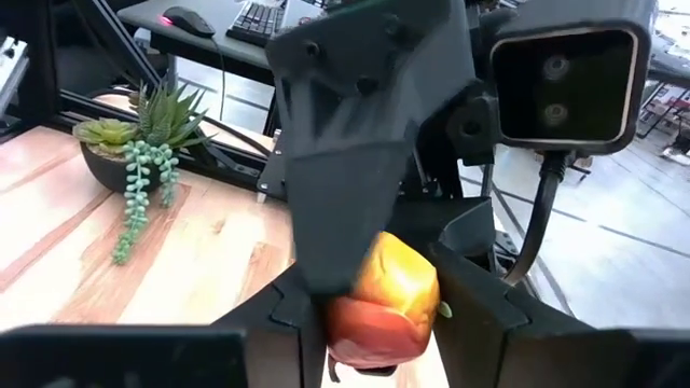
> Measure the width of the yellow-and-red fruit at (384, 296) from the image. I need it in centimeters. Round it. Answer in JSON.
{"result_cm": 2}
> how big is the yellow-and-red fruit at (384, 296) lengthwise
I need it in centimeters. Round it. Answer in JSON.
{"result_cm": 3}
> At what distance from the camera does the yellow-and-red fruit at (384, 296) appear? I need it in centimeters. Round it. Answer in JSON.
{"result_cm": 8}
